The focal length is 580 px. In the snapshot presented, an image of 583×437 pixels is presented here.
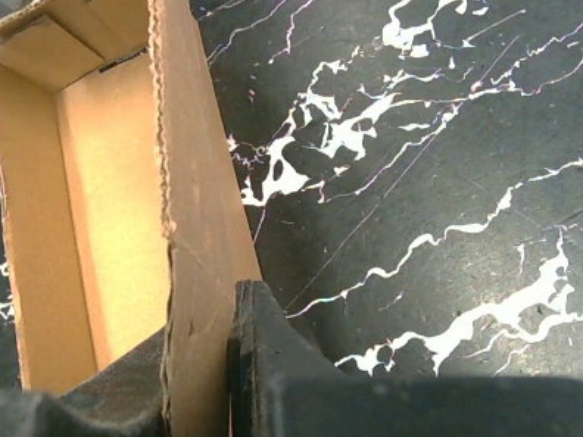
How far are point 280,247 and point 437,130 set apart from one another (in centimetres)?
8.5

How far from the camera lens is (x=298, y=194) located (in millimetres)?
262

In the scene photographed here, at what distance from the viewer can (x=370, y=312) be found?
0.788 ft

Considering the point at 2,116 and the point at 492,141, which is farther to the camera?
the point at 2,116

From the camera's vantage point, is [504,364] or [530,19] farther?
[530,19]

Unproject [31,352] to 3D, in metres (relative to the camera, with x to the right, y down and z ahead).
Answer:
(-0.106, 0.055, 0.229)

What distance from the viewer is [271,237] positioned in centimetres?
26.0

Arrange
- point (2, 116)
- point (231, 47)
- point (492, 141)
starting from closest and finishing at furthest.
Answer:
point (492, 141), point (2, 116), point (231, 47)

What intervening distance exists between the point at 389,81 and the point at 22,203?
0.571 feet

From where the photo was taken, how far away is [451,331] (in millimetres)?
230

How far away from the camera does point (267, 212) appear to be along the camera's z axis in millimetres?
264

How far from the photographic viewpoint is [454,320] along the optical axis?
0.230 meters

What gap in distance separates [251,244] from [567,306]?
128 mm

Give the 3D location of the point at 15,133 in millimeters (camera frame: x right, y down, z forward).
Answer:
(-131, -40, 268)

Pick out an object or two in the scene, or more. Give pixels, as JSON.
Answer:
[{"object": "box", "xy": [187, 164]}]

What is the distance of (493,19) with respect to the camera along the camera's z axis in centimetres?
25.5

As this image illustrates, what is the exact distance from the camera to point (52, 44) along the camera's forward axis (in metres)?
0.277

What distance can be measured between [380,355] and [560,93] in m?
0.129
